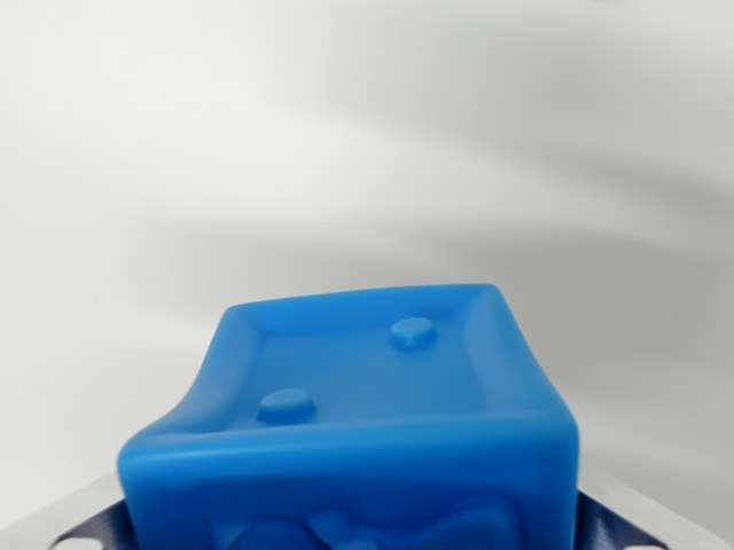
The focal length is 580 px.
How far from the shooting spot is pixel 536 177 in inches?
8.08

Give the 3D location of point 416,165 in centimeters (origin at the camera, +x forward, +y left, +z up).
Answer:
(20.4, -1.4, 3.9)

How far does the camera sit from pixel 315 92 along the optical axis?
197mm

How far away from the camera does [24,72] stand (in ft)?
0.644

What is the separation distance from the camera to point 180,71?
7.71 inches

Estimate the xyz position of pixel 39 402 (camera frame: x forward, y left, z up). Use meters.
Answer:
(0.232, 0.133, -0.050)

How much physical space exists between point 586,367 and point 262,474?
179 mm

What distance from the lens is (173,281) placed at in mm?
217

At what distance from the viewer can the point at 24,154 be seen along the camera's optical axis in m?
0.204

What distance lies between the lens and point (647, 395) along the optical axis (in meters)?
0.230

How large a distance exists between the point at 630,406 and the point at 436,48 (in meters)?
0.155

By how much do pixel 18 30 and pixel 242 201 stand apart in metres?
0.090

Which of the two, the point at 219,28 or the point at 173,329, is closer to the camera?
the point at 219,28

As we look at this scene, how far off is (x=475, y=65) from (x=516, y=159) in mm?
35

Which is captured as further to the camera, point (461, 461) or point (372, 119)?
point (372, 119)

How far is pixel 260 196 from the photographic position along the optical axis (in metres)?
0.208

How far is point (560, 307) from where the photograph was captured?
219 mm

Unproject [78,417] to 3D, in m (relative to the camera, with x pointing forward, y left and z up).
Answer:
(0.234, 0.119, -0.056)

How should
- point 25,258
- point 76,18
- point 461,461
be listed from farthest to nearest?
point 25,258 → point 76,18 → point 461,461

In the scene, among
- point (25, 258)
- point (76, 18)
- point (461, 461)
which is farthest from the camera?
point (25, 258)

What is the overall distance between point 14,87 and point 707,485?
30.3cm

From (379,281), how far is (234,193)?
0.200 feet
